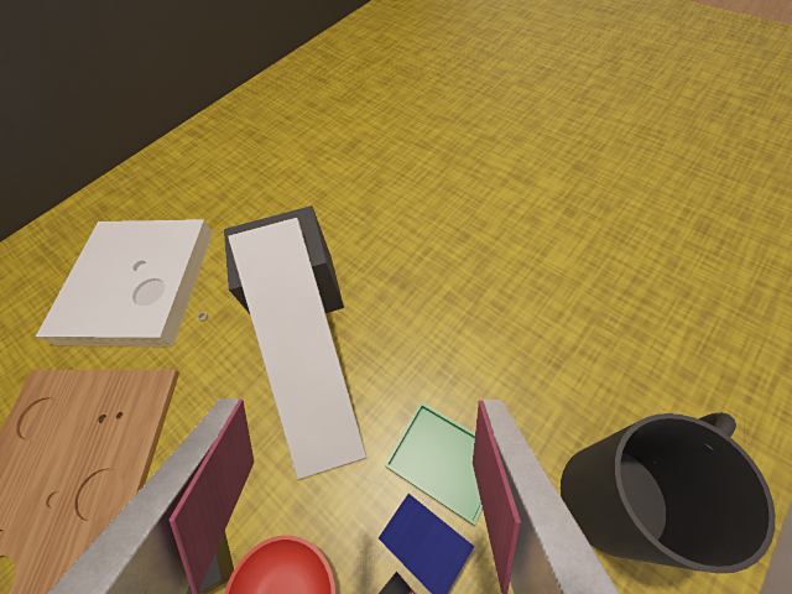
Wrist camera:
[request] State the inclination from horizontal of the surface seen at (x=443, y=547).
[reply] 31 degrees
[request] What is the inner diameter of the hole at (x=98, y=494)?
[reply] 1.6 inches
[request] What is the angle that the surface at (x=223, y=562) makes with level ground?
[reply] 89 degrees
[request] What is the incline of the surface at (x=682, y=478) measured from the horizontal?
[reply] 90 degrees
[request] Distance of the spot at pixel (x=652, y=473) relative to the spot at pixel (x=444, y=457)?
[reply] 6.6 inches
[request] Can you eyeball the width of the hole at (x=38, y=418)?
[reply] 1.6 inches
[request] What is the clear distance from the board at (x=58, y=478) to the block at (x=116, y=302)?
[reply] 1.1 inches
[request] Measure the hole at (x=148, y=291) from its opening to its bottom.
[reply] 0.2 inches
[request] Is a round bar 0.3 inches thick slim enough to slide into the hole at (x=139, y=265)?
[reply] Yes
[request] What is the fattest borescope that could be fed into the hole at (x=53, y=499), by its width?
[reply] 0.5 inches
